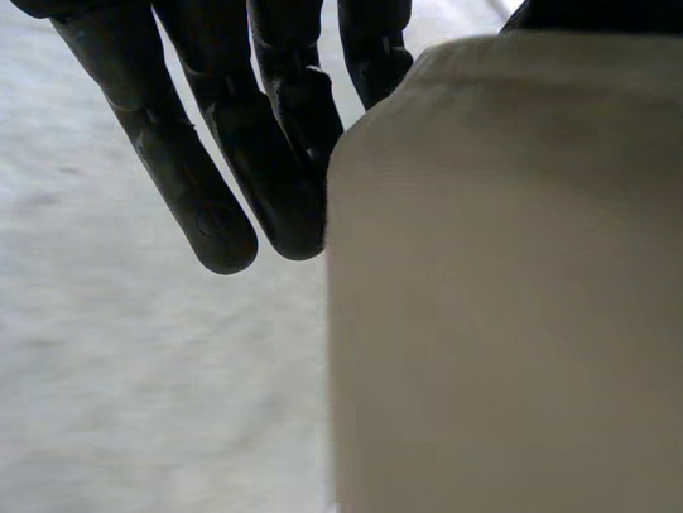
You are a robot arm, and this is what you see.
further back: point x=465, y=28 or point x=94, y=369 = point x=465, y=28
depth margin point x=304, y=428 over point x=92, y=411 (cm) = 14.4
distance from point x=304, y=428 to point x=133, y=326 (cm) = 27.5
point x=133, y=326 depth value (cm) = 64.0
